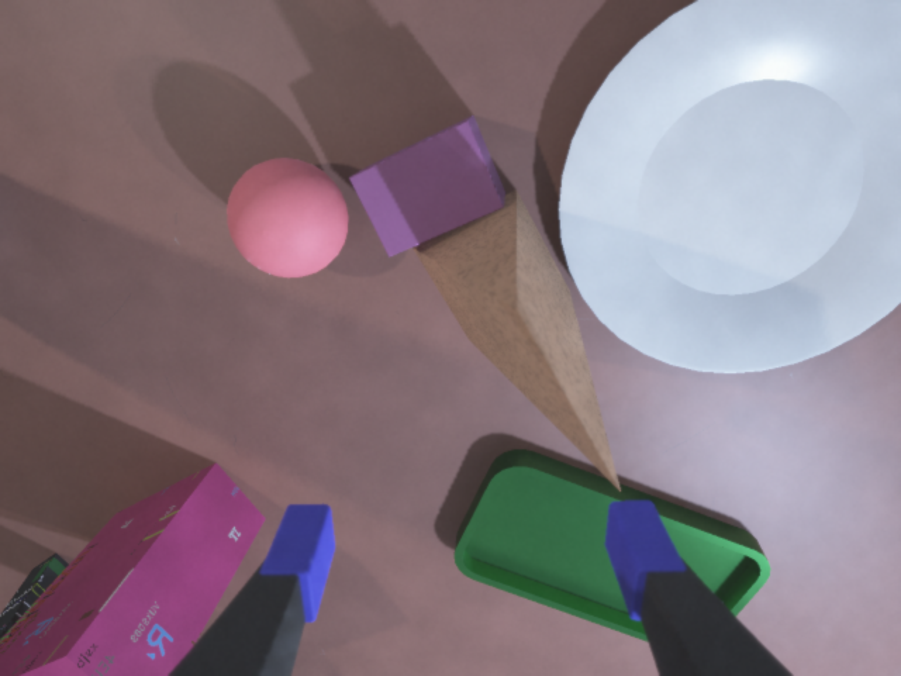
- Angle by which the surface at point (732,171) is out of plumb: 90°
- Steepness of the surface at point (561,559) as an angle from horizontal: 0°
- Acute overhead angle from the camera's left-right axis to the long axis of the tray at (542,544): 20°
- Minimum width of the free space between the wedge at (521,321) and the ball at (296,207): 3.6 cm
